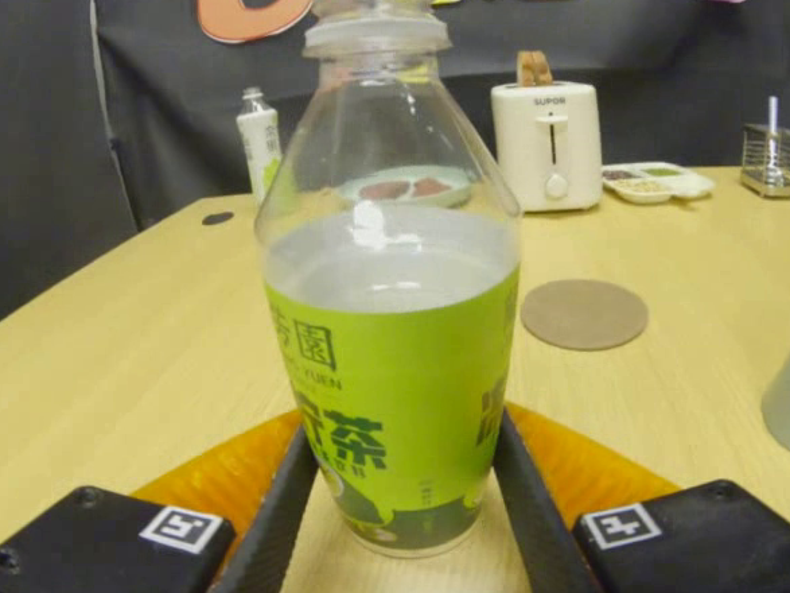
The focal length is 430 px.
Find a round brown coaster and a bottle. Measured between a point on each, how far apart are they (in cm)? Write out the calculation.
Round brown coaster: pixel (584, 314), depth ≈ 28.6 cm
Bottle: pixel (386, 217), depth ≈ 8.4 cm
Offset across the image ≈ 14.6 cm
Depth offset = 28.6 − 8.4 = 20.2 cm
Distance = √(offset across the image² + depth offset²) = √(14.6² + 20.2²) = 24.9 cm
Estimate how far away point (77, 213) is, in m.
0.722
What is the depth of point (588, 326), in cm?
27.0
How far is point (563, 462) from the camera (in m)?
0.099
